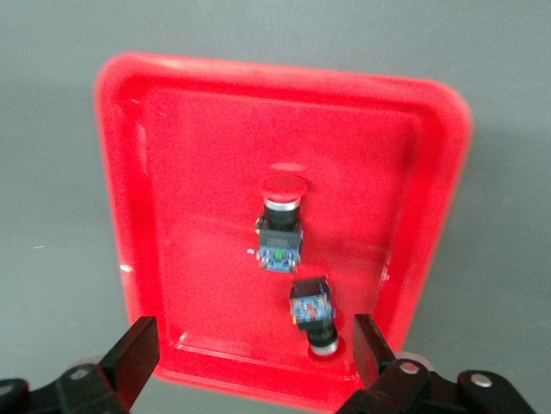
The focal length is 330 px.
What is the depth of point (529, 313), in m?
0.300
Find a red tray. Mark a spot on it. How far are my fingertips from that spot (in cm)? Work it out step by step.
Where the fingertips would meet: at (257, 337), depth ≈ 16.4 cm
Red tray: at (194, 129), depth ≈ 27.4 cm
Forward = object depth - fingertip depth = 27.4 - 16.4 = 11.0 cm
Right of the fingertips ≈ -5.9 cm
Down from the fingertips ≈ -12.9 cm
Straight-line distance = √(forward² + right² + down²) = √(11.0² + (-5.9)² + (-12.9)²) = 18.0 cm
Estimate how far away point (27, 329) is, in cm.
41.9
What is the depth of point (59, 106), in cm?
28.5
